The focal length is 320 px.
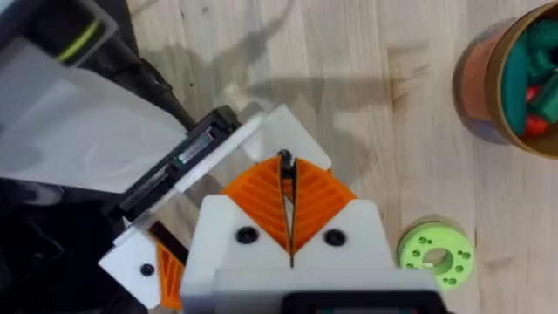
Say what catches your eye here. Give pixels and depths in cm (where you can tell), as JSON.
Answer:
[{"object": "bucket", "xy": [514, 79], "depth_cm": 28.8}, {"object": "small dark screw", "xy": [284, 160]}]

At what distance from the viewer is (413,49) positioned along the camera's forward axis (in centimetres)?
36.8

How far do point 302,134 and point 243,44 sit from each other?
0.21 meters

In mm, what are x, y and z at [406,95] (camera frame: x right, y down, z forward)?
(147, -67, 378)

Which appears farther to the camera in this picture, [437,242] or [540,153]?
[437,242]

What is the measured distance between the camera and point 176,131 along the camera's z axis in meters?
0.19

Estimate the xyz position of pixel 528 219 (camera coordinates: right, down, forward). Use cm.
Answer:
(31.0, 8.5, 40.1)

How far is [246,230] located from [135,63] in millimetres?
152

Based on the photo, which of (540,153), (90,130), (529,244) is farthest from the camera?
(529,244)

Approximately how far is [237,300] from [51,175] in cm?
11.5

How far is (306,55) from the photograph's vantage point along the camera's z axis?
1.226 feet

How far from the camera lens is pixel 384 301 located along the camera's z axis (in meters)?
0.09

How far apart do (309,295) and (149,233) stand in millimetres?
172

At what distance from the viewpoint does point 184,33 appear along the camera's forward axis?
374mm

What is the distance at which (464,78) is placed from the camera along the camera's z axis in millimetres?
343

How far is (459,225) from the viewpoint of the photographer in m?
0.41

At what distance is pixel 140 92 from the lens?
0.686ft

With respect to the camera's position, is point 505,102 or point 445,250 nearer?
point 505,102
